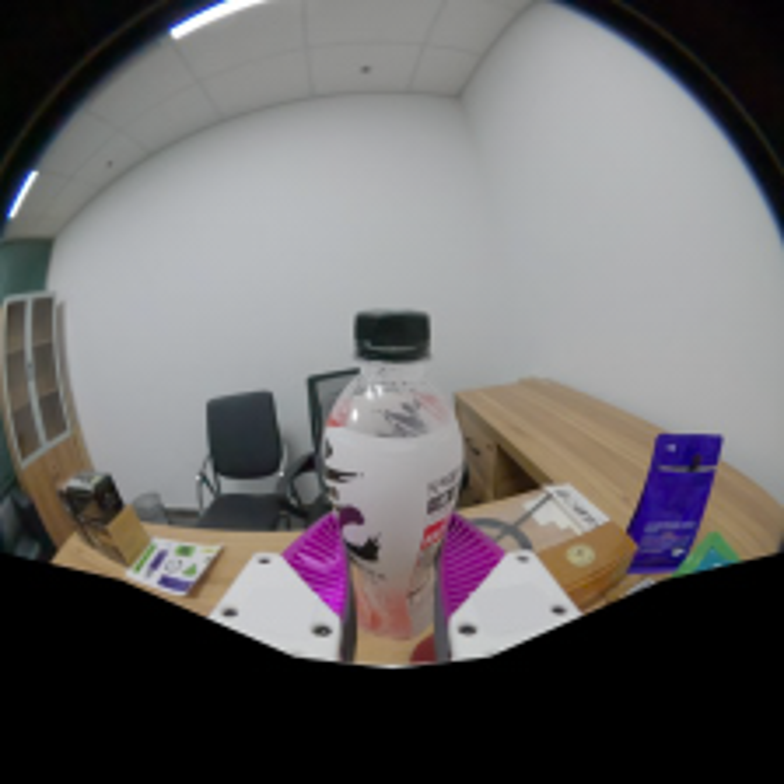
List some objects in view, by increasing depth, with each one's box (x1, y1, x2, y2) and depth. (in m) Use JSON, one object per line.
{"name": "brown box", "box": [539, 522, 637, 609], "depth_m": 0.231}
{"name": "white purple booklet", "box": [126, 539, 220, 595], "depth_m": 0.345}
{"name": "wooden desk", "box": [52, 525, 430, 665], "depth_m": 0.430}
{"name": "wooden desk", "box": [455, 378, 784, 560], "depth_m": 0.758}
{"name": "black office chair", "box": [284, 368, 357, 525], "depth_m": 1.182}
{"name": "black office chair", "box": [196, 392, 308, 532], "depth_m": 1.259}
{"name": "trash bin", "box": [133, 494, 172, 525], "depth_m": 1.274}

